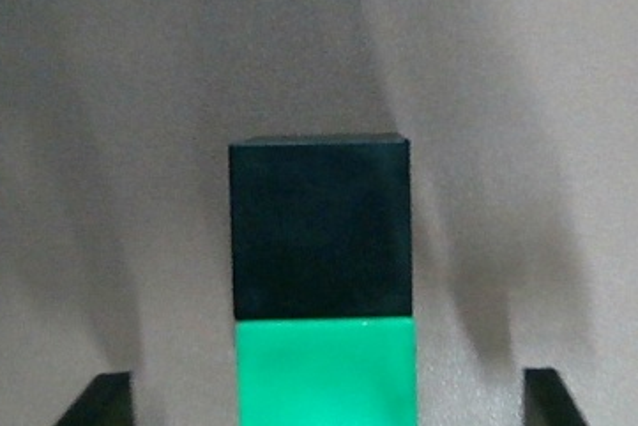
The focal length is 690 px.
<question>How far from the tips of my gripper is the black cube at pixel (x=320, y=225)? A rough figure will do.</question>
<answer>Something like 6 cm.</answer>
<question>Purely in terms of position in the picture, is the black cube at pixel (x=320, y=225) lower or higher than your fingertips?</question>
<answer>In the picture, the black cube at pixel (x=320, y=225) appears higher than the fingertips.</answer>
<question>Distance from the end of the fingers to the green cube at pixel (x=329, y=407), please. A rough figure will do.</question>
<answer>About 4 cm.</answer>
